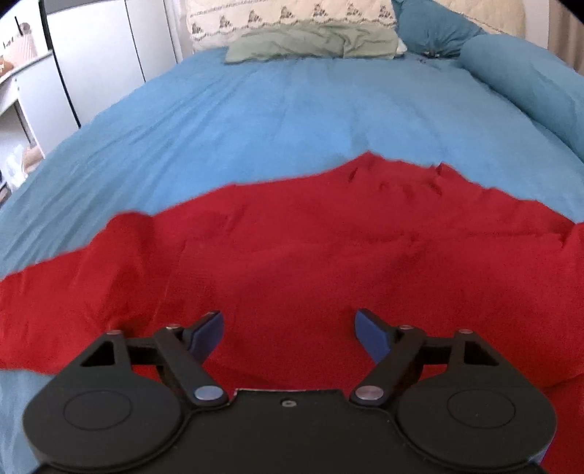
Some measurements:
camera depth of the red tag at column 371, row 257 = Not in frame
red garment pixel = column 329, row 263
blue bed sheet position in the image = column 277, row 120
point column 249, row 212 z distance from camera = 0.227 meters
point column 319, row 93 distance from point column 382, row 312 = 0.448 meters
